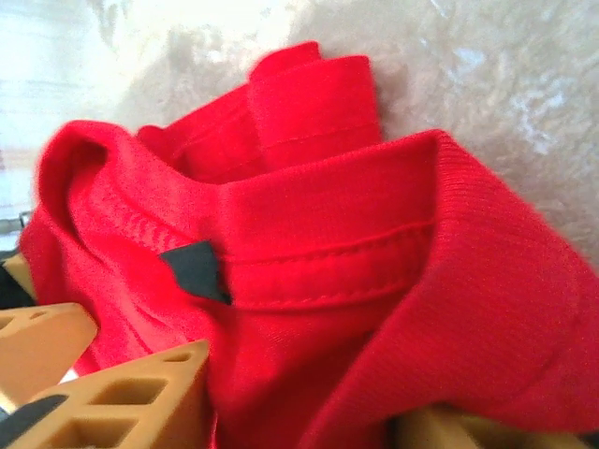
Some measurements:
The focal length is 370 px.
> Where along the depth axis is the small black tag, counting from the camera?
Roughly 0.085 meters
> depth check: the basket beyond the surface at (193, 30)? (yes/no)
I can't see the basket here.
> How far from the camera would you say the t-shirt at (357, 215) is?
Roughly 0.070 meters
